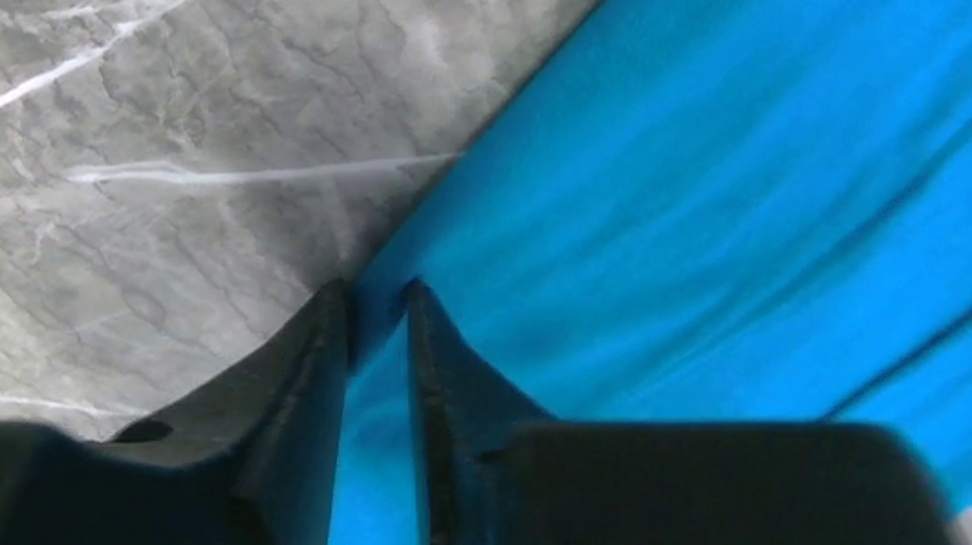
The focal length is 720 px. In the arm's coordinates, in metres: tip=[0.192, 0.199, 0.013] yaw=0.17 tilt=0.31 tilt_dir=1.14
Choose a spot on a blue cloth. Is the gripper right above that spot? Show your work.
Blue cloth: pixel (709, 224)
Spot straight below the gripper: (373, 295)
Error right in the image ≈ 0.073 m
Error up in the image ≈ 0.010 m
Image right, in the arm's axes = (cos(yaw), sin(yaw)) = (cos(0.17), sin(0.17)) = (0.986, 0.169)
Image up, in the arm's axes = (-sin(yaw), cos(yaw)) = (-0.169, 0.986)
Move = error right * image right + error up * image up = 0.073 * (0.986, 0.169) + 0.010 * (-0.169, 0.986) = (0.070, 0.022) m
Goal = tip + move = (0.192, 0.199) + (0.070, 0.022) = (0.262, 0.221) m
Distance to move = sqrt(0.070^2 + 0.022^2) = 0.073 m
Lined up (within 0.02 m)? 0.073 >= 0.02, so no
